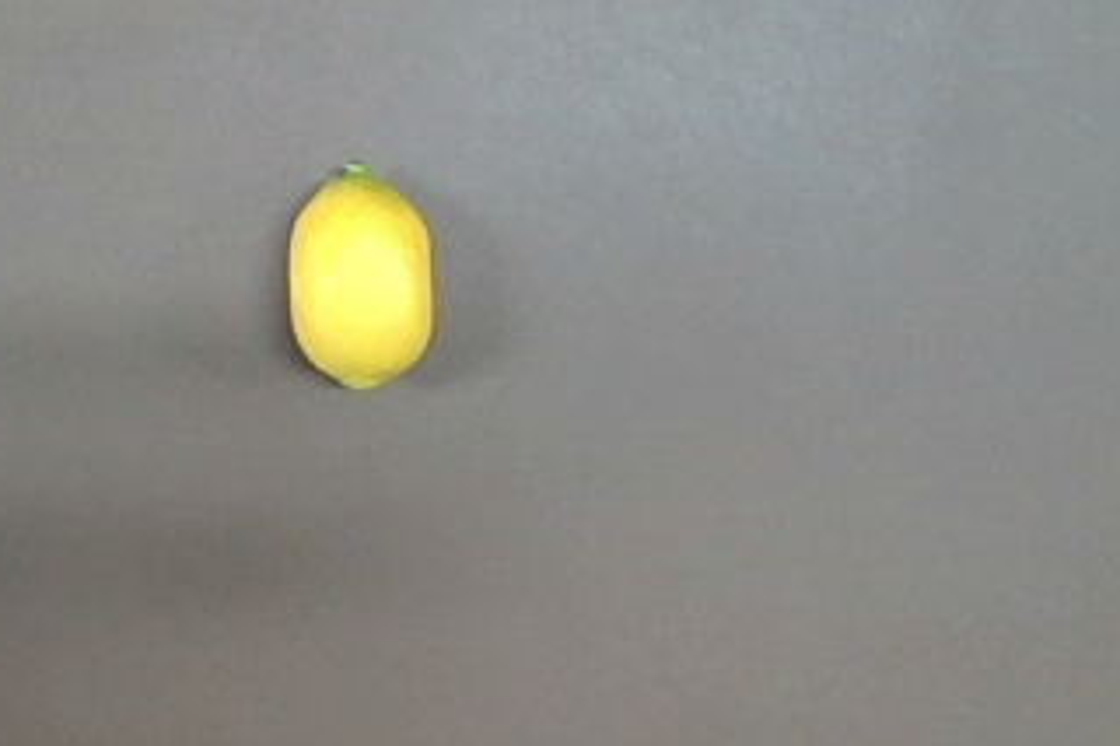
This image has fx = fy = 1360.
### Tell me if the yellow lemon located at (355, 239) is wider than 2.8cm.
yep

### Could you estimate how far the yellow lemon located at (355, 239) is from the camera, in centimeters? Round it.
54cm or so.

